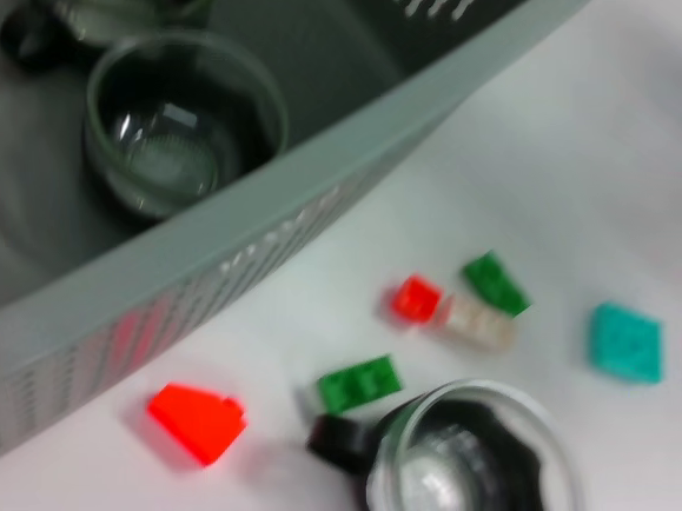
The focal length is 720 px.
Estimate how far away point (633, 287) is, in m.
0.370
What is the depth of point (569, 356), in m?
0.340
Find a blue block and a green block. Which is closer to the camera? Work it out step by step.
Blue block: pixel (626, 339), depth: about 34.0 cm
Green block: pixel (361, 384), depth: about 28.9 cm
Compare the depths: 28.9 < 34.0
Answer: green block
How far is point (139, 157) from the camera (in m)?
0.302
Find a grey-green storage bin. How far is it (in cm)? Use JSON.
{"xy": [377, 37], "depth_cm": 37.7}
